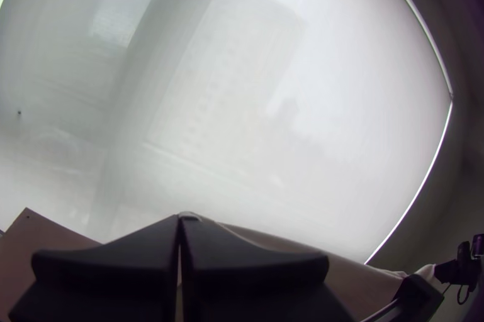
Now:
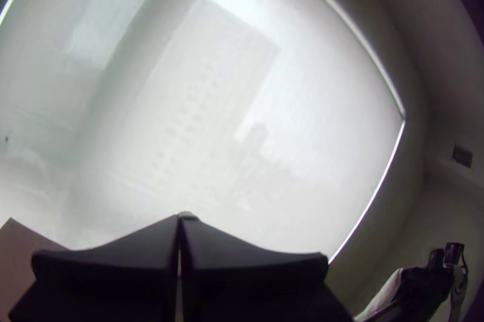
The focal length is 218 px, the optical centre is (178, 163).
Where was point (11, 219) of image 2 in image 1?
[26, 210]
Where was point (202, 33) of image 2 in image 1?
out of view
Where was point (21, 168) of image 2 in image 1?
[38, 145]
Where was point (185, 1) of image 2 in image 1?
out of view
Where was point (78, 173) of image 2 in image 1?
[110, 146]
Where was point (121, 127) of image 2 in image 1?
[167, 84]
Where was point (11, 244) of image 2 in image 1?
[25, 239]
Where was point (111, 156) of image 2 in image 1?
[154, 122]
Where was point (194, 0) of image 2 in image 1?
out of view
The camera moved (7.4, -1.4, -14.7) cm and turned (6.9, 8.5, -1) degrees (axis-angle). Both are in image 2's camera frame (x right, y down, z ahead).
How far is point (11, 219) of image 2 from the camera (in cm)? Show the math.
Same point in image 1: (26, 210)
Lens distortion: too large to triangulate
Estimated depth ≈ 51.5 cm
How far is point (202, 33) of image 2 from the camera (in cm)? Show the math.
Same point in image 1: out of view, so can't triangulate
Estimated depth ≈ 55.6 cm
